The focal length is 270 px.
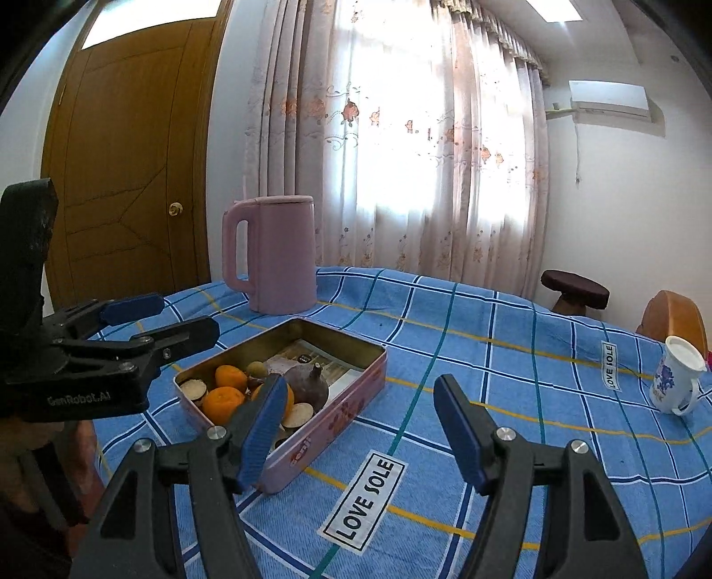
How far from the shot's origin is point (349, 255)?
1.21m

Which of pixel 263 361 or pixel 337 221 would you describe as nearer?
pixel 263 361

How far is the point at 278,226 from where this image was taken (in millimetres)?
440

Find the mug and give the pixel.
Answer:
[673,379]

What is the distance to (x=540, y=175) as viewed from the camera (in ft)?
5.72

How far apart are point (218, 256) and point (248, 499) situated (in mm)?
1050

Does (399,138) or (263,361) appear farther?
(399,138)

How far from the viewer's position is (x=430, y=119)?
117.0 centimetres

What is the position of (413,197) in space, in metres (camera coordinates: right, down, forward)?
(0.277, -0.558, 1.303)

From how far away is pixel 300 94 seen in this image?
86.1 centimetres

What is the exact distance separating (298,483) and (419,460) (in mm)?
107

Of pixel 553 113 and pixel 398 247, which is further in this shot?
pixel 553 113

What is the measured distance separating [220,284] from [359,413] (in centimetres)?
43.0

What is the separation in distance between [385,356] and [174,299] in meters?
0.42

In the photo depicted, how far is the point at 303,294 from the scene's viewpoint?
1.654ft

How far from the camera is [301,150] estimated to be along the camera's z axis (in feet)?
3.15

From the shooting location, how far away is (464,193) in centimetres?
141.9

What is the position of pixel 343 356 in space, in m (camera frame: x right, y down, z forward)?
(-0.020, 0.065, 0.352)
